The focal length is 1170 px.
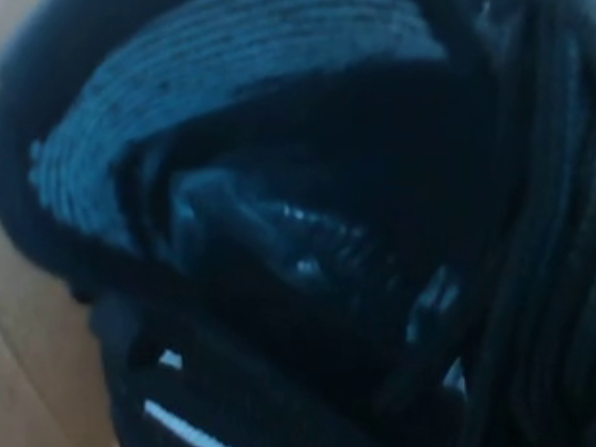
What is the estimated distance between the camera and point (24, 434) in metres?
0.247

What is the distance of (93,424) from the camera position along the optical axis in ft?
0.927

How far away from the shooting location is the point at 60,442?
0.265 m

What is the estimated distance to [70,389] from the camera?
269 millimetres
